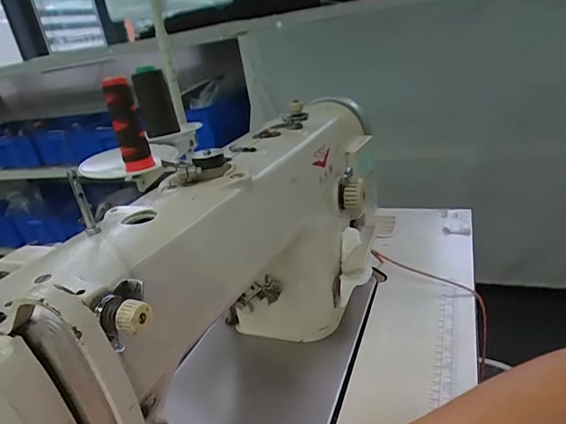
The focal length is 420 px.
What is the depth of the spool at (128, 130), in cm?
53.2
